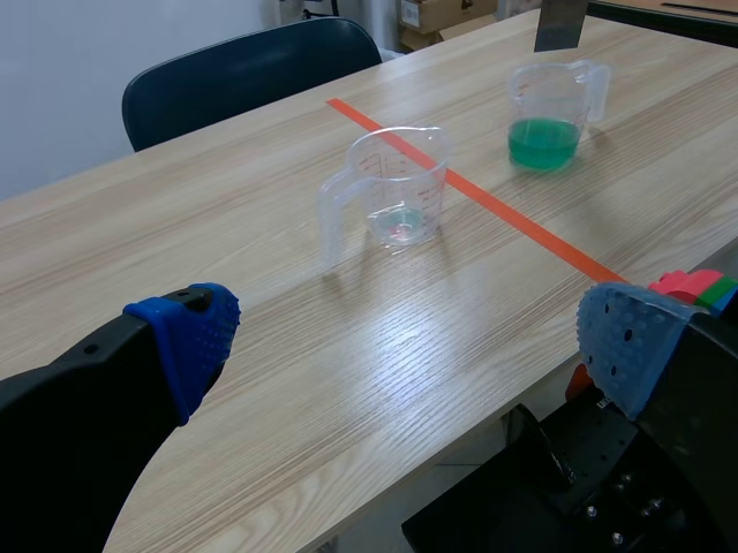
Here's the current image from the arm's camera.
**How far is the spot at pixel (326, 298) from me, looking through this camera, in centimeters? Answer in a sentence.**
That's 40.5 centimeters.

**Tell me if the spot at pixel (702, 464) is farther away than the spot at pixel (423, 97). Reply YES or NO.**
NO

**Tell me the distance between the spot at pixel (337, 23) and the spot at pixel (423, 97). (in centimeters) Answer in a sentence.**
That's roughly 23.6 centimeters.

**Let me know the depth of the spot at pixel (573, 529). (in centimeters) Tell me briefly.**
About 44.6 centimeters.

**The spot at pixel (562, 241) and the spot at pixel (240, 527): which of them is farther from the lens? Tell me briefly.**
The spot at pixel (562, 241).

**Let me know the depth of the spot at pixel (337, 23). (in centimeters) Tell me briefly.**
Somewhere near 76.5 centimeters.

